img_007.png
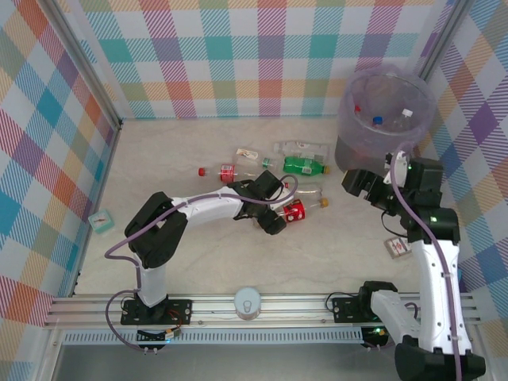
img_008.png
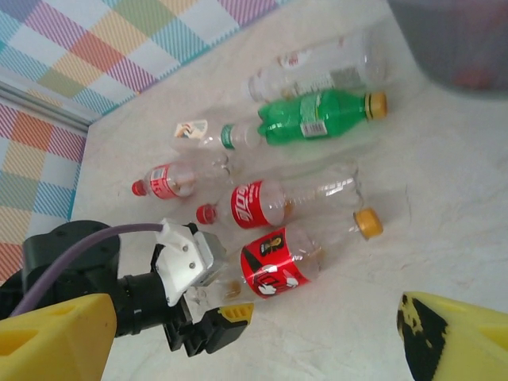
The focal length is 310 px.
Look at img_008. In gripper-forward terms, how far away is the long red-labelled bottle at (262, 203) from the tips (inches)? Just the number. 10.5
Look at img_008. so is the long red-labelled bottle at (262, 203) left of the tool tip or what No
